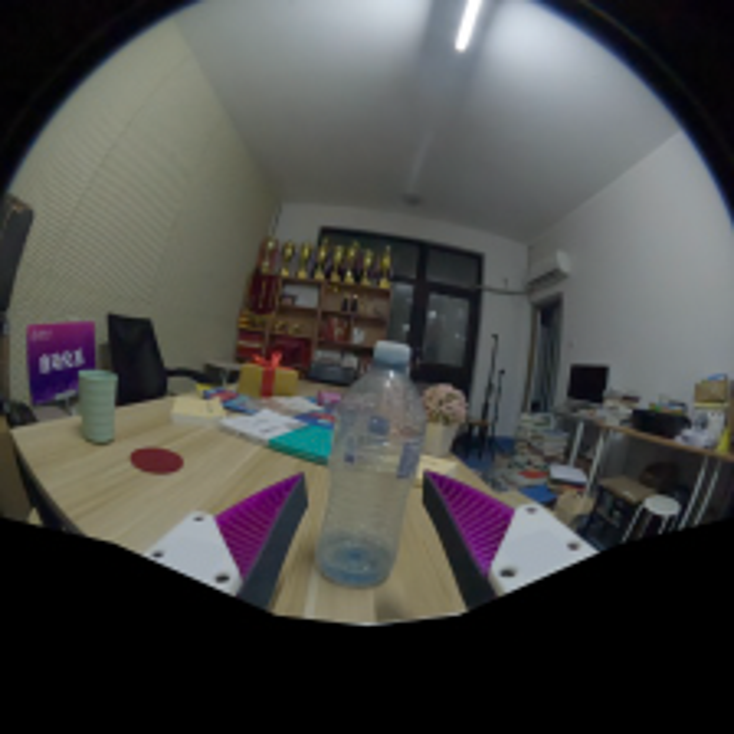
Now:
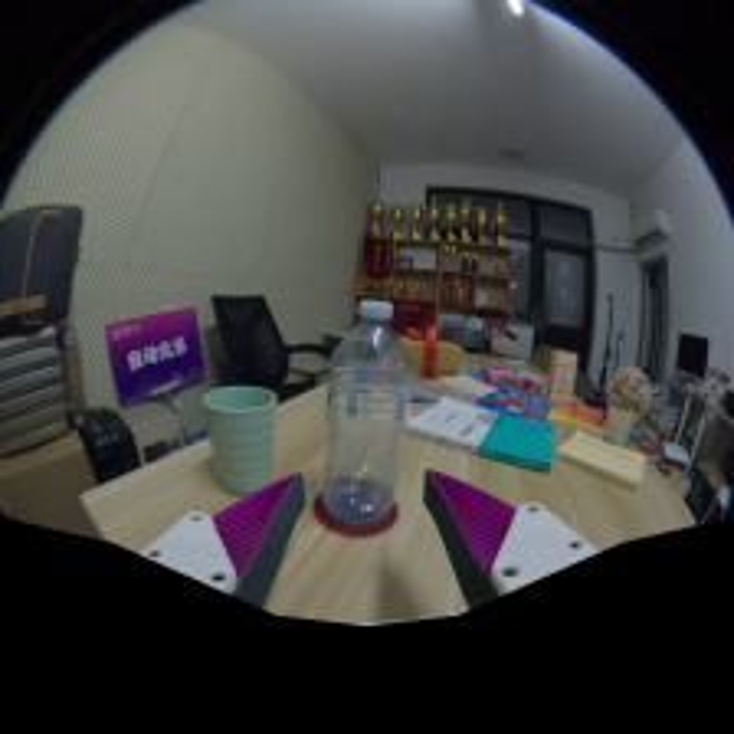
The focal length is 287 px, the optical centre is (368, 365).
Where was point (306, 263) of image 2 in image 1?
[194, 292]
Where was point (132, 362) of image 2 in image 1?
[42, 365]
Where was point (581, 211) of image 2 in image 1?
[473, 256]
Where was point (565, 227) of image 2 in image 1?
[452, 271]
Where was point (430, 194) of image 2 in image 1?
[323, 235]
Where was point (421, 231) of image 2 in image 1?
[308, 269]
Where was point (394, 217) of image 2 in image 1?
[285, 255]
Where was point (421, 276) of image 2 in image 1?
[302, 314]
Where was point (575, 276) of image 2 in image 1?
[458, 317]
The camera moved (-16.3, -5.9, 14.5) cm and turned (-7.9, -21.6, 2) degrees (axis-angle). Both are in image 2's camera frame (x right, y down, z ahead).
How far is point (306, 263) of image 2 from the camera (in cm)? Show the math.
Match in image 1: (194, 292)
Lens distortion: too large to triangulate
Estimated depth ~ 242.4 cm
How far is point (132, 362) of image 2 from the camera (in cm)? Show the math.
Match in image 1: (42, 365)
Lens distortion: too large to triangulate
Estimated depth ~ 107.8 cm
